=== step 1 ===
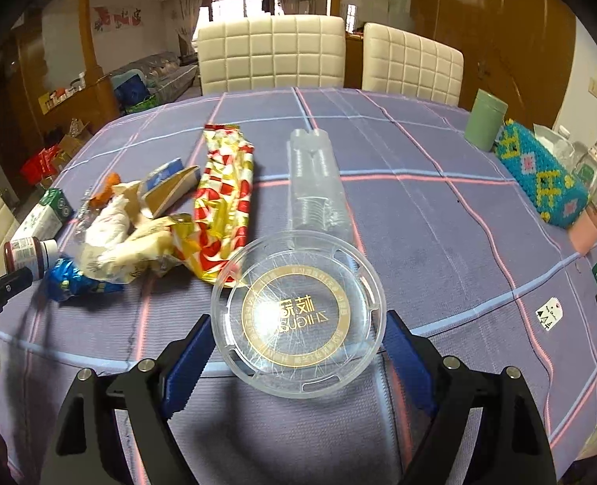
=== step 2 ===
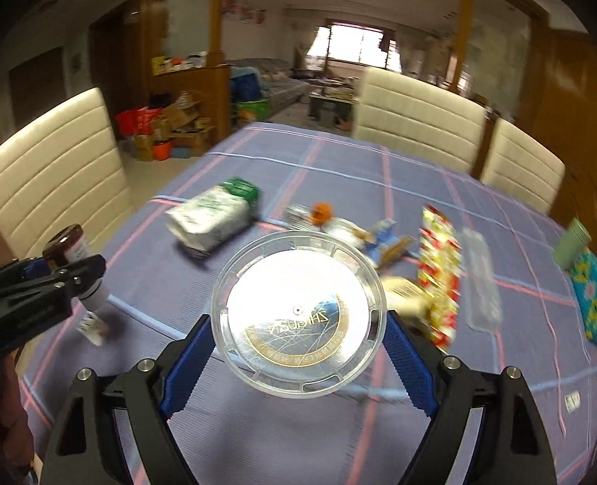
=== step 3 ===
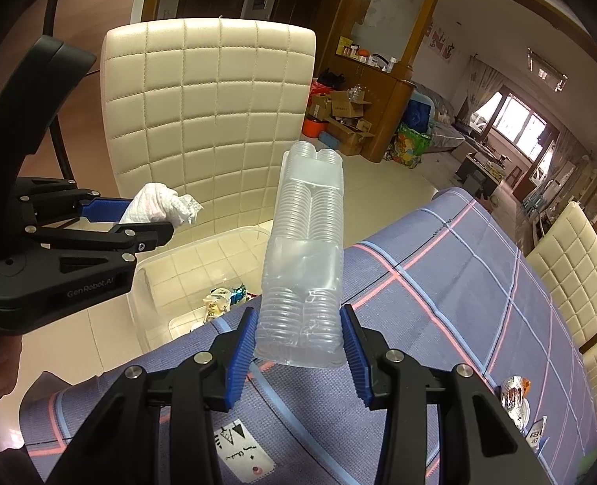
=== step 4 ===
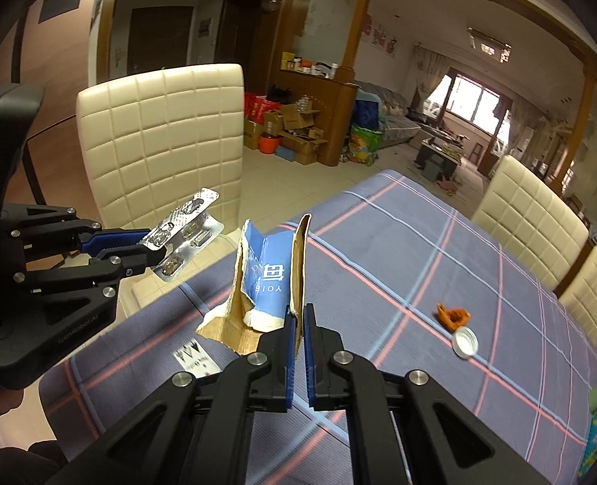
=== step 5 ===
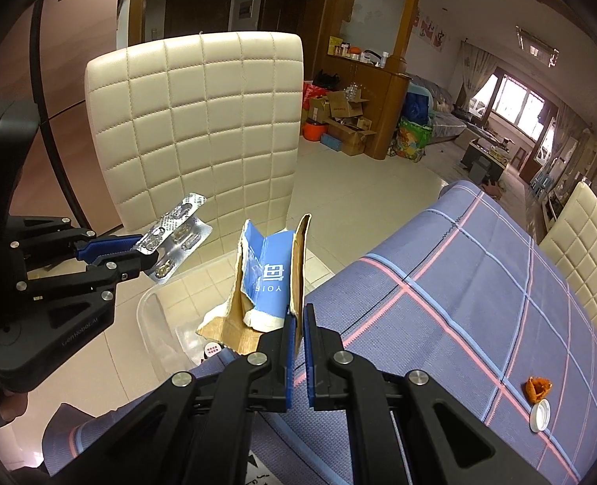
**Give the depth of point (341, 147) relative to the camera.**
212.1 cm

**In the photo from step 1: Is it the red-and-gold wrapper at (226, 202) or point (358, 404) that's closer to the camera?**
point (358, 404)

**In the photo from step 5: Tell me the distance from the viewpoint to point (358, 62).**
172.6 cm

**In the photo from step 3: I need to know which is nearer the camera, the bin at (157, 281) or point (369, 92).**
the bin at (157, 281)

